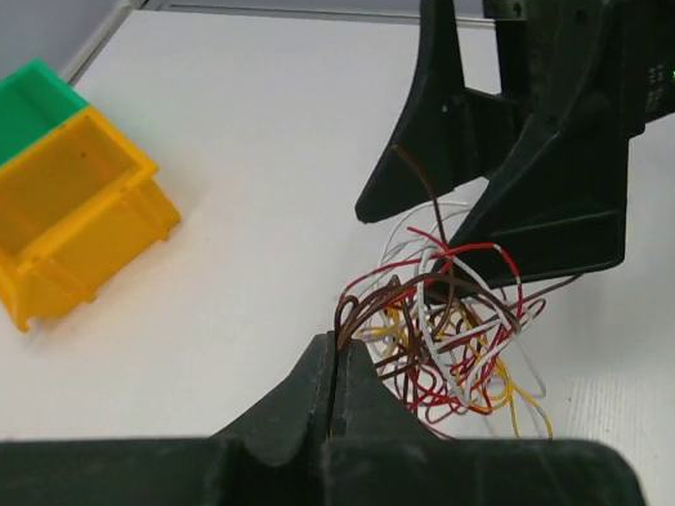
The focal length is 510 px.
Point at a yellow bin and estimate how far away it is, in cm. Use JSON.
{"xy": [71, 209], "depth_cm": 51.3}
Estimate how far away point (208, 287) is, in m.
0.456
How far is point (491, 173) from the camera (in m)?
0.288
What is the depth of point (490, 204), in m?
0.191
